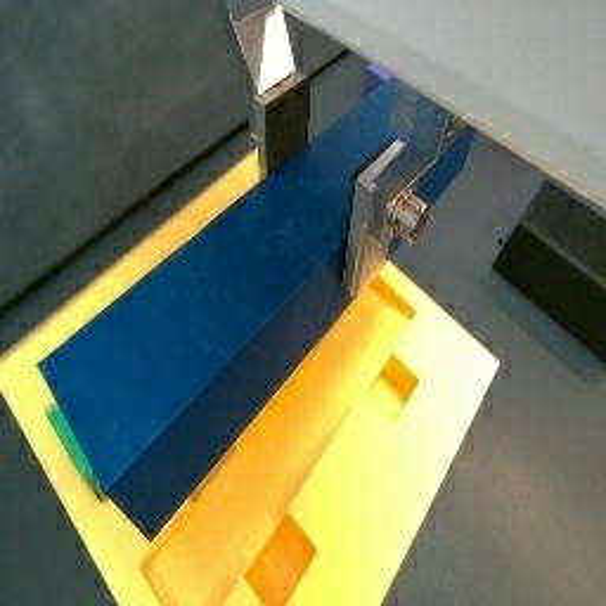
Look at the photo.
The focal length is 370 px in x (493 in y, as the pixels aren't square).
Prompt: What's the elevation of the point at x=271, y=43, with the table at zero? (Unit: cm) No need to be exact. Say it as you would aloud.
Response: Twenty centimetres

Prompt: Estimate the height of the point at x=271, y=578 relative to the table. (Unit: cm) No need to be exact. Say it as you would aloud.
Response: Three centimetres

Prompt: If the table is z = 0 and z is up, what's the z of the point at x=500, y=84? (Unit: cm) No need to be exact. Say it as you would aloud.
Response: Twenty-four centimetres

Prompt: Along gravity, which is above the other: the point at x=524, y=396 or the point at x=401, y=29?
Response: The point at x=401, y=29

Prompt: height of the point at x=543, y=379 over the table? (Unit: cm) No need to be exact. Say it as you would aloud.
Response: Zero centimetres

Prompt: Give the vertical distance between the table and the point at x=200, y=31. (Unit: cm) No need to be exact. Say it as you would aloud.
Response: Seven centimetres

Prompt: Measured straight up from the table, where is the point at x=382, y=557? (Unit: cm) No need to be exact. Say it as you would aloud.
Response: Five centimetres

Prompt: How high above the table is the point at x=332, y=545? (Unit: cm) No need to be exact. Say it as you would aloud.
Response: Five centimetres

